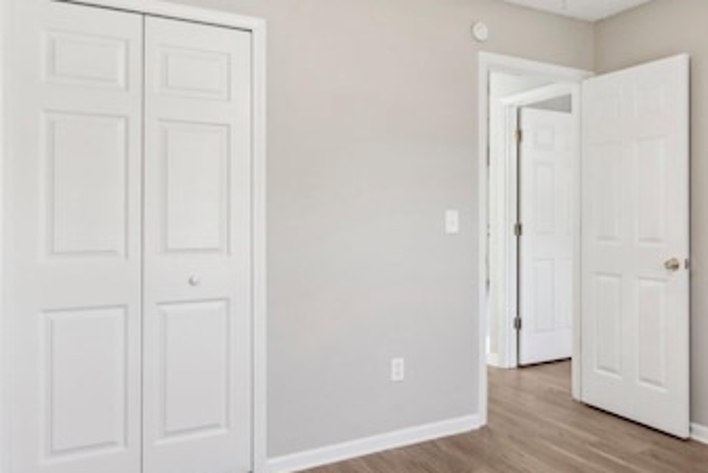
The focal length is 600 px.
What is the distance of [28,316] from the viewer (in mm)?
2667

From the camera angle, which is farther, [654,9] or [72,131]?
[654,9]

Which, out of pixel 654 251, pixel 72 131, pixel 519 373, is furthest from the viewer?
pixel 519 373

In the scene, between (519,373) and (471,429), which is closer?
(471,429)

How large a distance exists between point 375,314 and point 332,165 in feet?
2.63

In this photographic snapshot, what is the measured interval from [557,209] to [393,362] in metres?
2.36

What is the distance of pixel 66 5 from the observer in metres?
2.69

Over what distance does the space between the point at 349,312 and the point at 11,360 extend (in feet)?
4.54

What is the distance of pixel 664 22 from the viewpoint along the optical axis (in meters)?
3.23

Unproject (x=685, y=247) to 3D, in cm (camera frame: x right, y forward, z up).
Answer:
(181, 301, -6)

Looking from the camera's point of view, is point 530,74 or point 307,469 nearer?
point 307,469

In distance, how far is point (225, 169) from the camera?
2.92 meters

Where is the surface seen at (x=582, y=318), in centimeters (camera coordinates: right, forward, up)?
(150, 372, -54)

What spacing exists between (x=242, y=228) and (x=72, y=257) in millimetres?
671

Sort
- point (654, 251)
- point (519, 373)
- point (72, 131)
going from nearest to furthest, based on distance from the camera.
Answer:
point (72, 131), point (654, 251), point (519, 373)

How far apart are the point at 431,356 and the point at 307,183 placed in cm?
117

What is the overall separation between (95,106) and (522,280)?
3252 millimetres

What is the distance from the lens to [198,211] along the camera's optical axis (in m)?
2.89

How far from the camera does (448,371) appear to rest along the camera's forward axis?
337 centimetres

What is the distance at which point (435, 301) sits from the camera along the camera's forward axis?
11.0 feet

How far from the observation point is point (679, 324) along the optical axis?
119 inches

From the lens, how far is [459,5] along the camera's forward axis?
3.35 meters

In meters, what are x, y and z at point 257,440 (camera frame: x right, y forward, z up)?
(-0.42, 2.97, -0.95)
